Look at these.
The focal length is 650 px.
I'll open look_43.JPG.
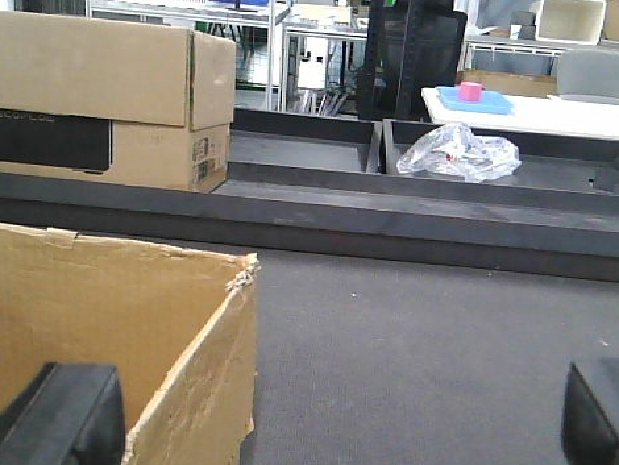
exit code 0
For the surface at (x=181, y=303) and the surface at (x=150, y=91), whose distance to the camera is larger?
The surface at (x=150, y=91)
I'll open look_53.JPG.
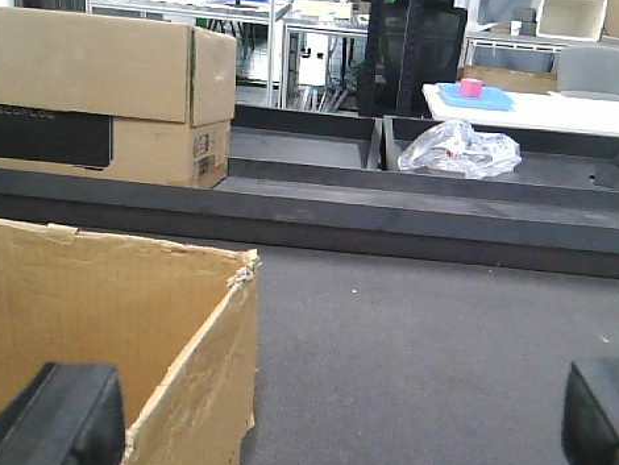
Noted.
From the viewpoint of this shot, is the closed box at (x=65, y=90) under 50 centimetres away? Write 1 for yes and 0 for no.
0
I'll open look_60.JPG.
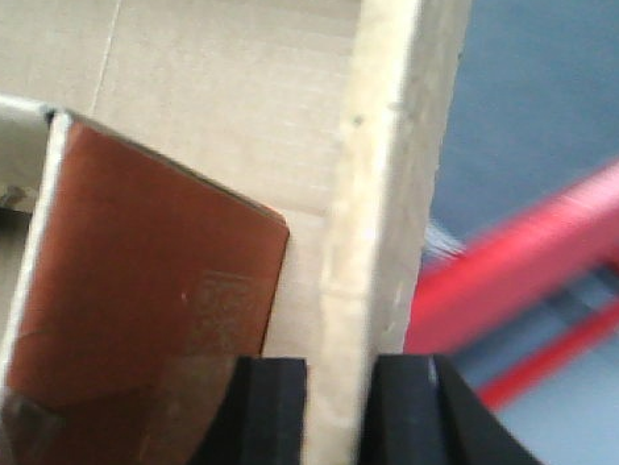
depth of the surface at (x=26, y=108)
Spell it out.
Twelve centimetres
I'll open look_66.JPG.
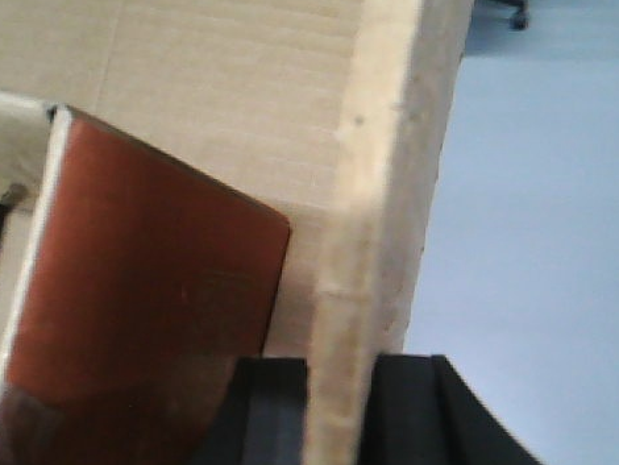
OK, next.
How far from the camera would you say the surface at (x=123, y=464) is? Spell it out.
Sixteen centimetres
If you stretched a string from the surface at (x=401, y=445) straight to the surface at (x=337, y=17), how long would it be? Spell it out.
Twenty-three centimetres
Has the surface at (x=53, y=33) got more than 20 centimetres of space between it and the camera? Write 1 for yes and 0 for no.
1
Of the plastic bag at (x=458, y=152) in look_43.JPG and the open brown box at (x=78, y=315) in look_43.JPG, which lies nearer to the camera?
The open brown box
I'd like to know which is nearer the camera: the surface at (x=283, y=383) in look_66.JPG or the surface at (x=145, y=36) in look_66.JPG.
The surface at (x=283, y=383) in look_66.JPG
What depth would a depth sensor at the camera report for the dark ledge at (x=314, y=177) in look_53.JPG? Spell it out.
One hundred seventeen centimetres
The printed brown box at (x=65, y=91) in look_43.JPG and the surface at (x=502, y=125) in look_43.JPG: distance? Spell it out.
One hundred forty-seven centimetres
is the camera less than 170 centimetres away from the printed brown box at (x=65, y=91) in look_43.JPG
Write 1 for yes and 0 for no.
1
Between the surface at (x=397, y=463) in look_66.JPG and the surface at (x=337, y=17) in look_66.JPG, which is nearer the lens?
The surface at (x=397, y=463) in look_66.JPG
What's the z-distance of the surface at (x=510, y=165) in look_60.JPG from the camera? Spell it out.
Fifty-eight centimetres
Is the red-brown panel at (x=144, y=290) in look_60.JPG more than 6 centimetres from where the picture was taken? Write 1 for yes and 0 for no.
1
